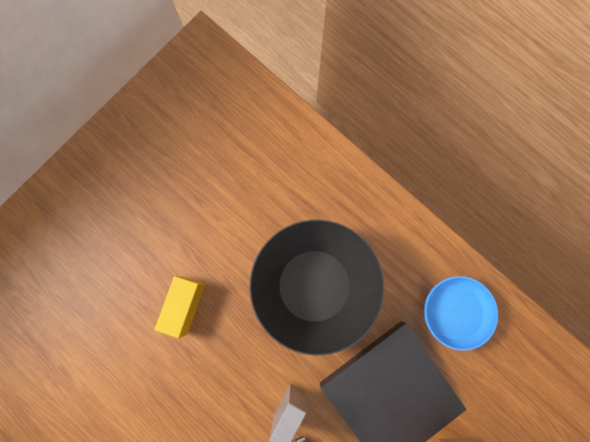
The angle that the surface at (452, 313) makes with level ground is 0 degrees.
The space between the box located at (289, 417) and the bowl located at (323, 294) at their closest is 5.2 cm.
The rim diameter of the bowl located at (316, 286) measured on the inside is 15.7 cm.
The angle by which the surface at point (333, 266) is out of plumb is 90 degrees.
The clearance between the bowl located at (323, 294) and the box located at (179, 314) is 7.4 cm.
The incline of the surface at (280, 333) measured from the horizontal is 73 degrees.
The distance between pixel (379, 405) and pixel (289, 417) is 14.2 cm.
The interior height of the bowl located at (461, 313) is 2.0 cm.
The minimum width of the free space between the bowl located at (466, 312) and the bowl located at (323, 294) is 7.6 cm.
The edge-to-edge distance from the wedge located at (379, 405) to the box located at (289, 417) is 2.2 cm.
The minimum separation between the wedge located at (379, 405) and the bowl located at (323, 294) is 3.7 cm.
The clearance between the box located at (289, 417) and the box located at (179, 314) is 15.2 cm.
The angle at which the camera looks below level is 82 degrees.
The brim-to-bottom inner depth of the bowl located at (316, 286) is 8.1 cm.
